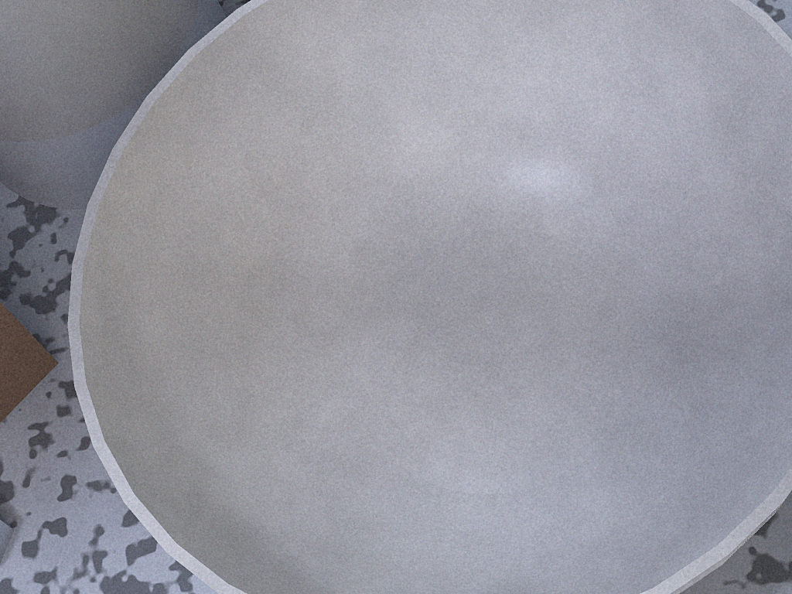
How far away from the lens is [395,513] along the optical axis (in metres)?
0.43

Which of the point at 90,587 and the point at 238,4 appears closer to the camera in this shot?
the point at 90,587

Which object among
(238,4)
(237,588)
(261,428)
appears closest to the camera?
(237,588)

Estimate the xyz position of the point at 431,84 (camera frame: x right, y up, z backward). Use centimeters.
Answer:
(1.0, 5.9, -46.5)

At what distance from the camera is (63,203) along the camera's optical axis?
500mm

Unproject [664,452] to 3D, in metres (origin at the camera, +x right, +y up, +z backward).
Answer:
(0.068, -0.040, -0.424)

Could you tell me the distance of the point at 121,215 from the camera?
0.43 m

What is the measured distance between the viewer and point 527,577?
1.340 feet

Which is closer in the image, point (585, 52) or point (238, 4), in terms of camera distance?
point (585, 52)

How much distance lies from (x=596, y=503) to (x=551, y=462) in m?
0.02

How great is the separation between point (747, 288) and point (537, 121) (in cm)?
7.8

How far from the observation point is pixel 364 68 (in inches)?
18.16

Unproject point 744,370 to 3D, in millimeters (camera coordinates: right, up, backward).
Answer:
(88, -18, -419)

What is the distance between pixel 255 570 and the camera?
39.7cm

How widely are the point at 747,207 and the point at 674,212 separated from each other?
2.4cm

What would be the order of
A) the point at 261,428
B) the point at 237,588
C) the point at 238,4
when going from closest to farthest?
the point at 237,588 → the point at 261,428 → the point at 238,4

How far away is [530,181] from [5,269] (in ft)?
0.52

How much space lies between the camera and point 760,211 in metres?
0.43

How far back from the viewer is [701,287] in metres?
0.44

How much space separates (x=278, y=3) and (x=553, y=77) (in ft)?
0.26

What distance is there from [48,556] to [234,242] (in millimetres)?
100

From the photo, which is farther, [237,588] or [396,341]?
[396,341]

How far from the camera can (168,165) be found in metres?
0.44
